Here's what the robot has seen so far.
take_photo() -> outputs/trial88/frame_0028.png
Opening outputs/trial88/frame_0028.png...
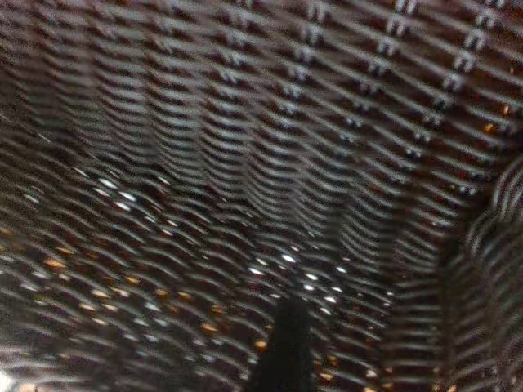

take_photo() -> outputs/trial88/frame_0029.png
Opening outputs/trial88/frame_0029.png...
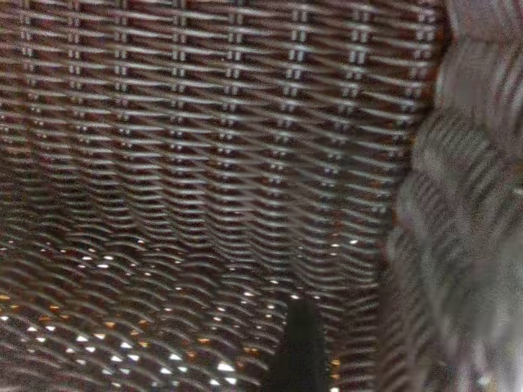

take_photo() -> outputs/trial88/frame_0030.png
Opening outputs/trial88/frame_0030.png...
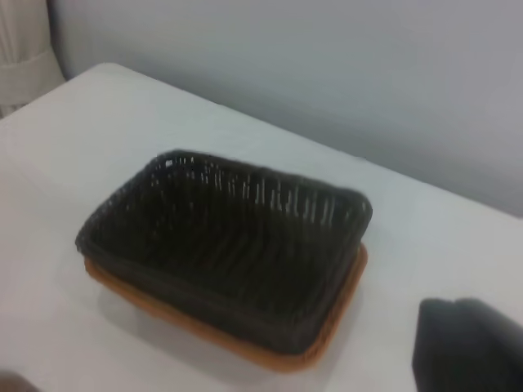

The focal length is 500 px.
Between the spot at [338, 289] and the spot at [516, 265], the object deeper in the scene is the spot at [516, 265].
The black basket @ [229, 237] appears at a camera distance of 68.2 centimetres.
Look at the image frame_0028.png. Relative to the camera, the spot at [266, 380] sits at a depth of 8.7 centimetres.
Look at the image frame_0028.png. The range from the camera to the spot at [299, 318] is 11.3 centimetres.
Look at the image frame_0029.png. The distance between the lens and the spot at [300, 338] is 10.1 centimetres.
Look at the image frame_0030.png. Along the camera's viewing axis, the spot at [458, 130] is 74.4 centimetres out.
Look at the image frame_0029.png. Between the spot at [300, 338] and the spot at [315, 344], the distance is 0.3 centimetres.
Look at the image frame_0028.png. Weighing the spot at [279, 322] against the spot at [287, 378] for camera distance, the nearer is the spot at [287, 378].
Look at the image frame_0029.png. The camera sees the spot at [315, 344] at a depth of 10.0 centimetres.
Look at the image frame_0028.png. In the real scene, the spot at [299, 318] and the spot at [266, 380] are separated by 2.8 centimetres, point to point.
